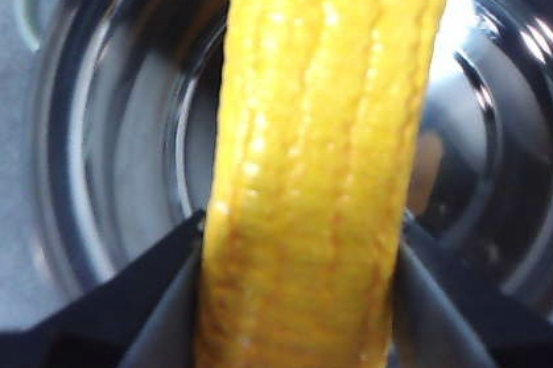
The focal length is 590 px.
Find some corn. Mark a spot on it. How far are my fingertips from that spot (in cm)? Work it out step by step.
Where the fingertips would meet: pixel (309, 251), depth ≈ 12.3 cm
Corn: pixel (334, 98), depth ≈ 9.7 cm
Forward = object depth - fingertip depth = 9.7 - 12.3 = -2.6 cm
Right of the fingertips ≈ 0.4 cm
Down from the fingertips ≈ -3.1 cm
Total distance = sqrt(forward^2 + right^2 + down^2) = sqrt((-2.6)^2 + 0.4^2 + (-3.1)^2) = 4.1 cm
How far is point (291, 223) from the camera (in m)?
0.099
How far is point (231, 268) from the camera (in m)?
0.101
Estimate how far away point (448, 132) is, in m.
0.305
